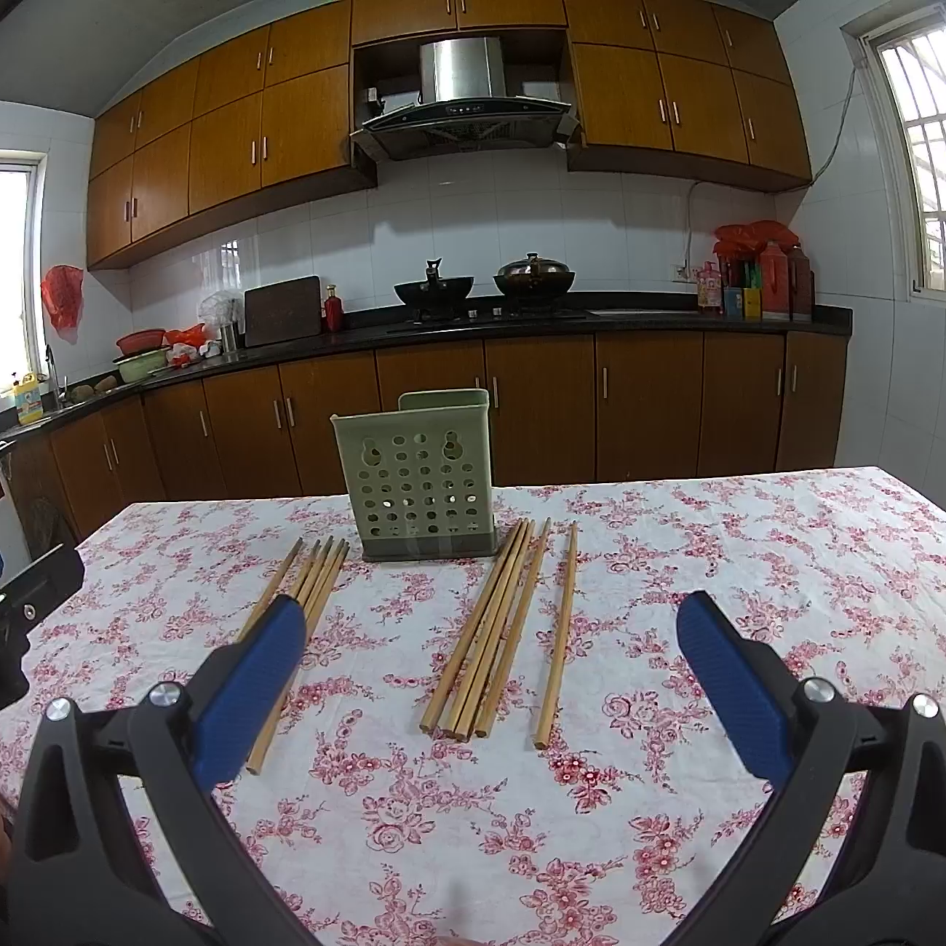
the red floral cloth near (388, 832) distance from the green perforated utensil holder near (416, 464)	0.283m
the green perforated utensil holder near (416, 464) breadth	0.128m
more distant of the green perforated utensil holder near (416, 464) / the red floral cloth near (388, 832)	the green perforated utensil holder
